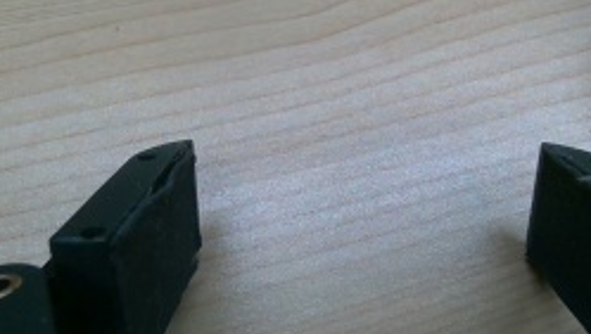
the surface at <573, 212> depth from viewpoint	8 cm
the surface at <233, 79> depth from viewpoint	13 cm
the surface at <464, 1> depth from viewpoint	14 cm
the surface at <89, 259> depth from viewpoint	7 cm
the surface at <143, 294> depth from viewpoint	7 cm
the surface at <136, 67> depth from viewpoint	13 cm
